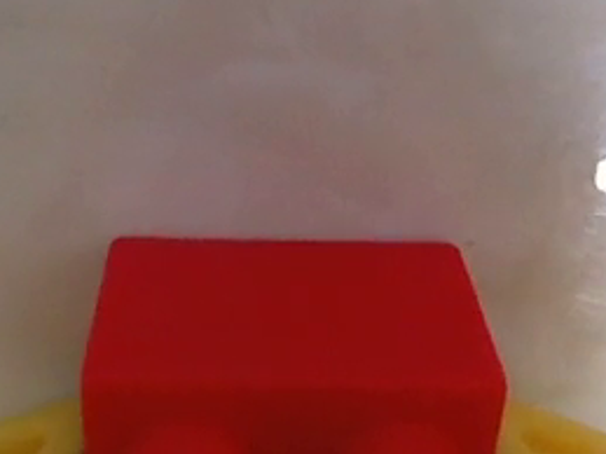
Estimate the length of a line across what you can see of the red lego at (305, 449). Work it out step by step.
True size ≈ 3.1 cm
Edges: (85, 449), (492, 449)
Size in the image = 492 − 85 = 407 px
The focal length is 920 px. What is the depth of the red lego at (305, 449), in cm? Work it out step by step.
Depth = focal length × true size ÷ size in the image = 920 × 3.1 ÷ 407 = 7.0 cm
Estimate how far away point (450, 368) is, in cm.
6.9
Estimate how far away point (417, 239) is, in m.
0.084
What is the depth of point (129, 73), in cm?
7.6
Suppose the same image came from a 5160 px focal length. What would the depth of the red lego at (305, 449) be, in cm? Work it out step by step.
Depth = focal length × true size ÷ size in the image = 5160 × 3.1 ÷ 407 = 39.3 cm
